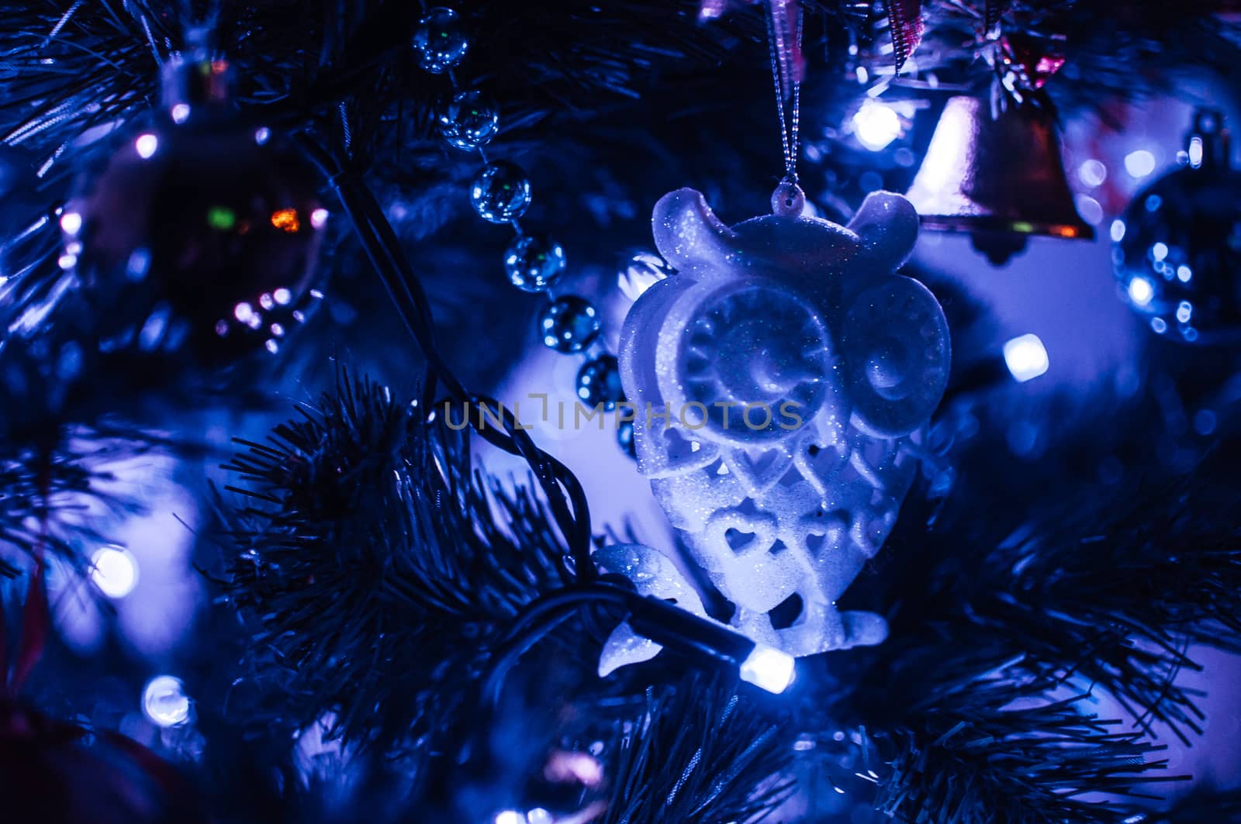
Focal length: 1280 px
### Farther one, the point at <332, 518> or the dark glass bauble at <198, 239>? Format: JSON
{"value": "point at <332, 518>"}

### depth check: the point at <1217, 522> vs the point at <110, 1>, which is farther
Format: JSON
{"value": "point at <1217, 522>"}

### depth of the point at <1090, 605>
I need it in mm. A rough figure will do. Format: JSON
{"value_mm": 354}

